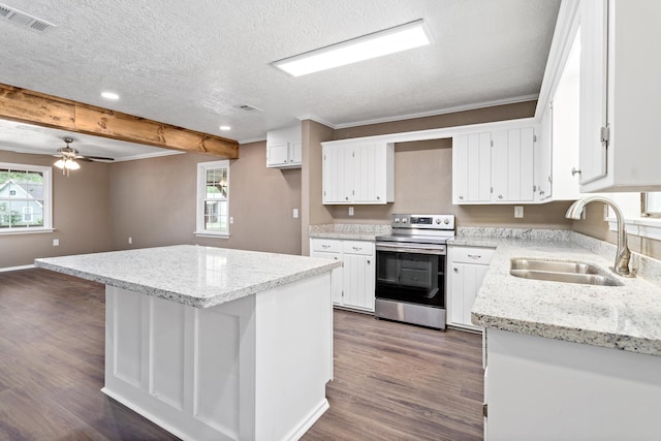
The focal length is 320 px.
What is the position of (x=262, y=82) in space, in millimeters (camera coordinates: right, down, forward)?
(-636, -1302, 3051)

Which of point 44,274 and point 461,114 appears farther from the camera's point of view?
point 44,274

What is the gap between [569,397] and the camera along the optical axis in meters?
0.86

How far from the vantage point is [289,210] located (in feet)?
16.8

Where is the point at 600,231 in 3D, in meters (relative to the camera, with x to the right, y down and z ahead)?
(1.89, 0.08, 2.27)

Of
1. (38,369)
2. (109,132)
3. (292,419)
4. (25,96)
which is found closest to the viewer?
(292,419)

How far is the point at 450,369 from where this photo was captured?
8.09 feet

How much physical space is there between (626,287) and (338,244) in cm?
281

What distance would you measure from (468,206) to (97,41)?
3729 mm

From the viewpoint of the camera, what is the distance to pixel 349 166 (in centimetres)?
415

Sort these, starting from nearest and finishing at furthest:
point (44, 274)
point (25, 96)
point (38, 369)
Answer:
1. point (38, 369)
2. point (25, 96)
3. point (44, 274)

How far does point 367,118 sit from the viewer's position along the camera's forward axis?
13.7ft

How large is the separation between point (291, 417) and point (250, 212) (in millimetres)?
4180

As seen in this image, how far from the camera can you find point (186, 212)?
21.0 ft

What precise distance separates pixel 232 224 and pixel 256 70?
3.43 meters

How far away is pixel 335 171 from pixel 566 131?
255 centimetres

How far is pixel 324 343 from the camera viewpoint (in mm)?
2010

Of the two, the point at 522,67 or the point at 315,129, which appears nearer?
the point at 522,67

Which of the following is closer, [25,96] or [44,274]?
[25,96]

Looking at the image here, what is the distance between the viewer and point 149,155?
6938 millimetres

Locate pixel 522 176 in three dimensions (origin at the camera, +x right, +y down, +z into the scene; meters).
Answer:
(1.90, -0.44, 3.21)

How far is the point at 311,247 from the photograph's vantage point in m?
4.10

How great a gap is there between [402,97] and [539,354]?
10.0 feet
